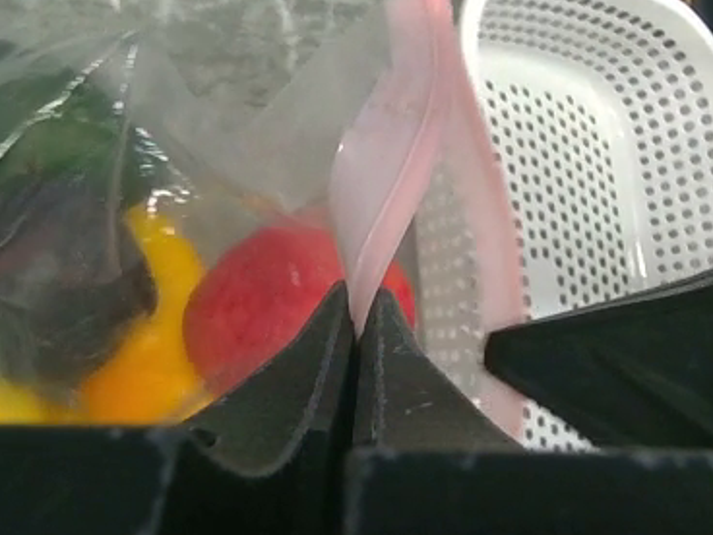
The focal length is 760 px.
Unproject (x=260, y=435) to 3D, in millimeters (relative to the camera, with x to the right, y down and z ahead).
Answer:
(-10, 17, 79)

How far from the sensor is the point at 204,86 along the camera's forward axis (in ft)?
1.227

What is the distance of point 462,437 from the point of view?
0.079 m

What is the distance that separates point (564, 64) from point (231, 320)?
33.1 cm

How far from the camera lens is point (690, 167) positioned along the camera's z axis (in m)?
0.493

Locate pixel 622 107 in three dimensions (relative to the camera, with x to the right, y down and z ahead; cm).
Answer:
(18.8, -11.3, 51.8)

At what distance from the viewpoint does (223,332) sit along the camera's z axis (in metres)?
0.265

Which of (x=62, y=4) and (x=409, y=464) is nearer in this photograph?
(x=409, y=464)

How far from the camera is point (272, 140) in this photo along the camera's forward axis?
0.388 meters

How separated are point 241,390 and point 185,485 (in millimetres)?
54

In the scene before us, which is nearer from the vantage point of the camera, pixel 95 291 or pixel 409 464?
pixel 409 464

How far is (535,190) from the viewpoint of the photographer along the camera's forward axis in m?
0.480

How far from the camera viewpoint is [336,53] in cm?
41.4

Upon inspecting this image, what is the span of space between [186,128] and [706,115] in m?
0.336

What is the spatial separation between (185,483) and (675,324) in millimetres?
193

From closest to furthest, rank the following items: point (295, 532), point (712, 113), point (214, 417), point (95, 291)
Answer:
point (295, 532) → point (214, 417) → point (95, 291) → point (712, 113)

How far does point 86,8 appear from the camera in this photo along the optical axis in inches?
13.70
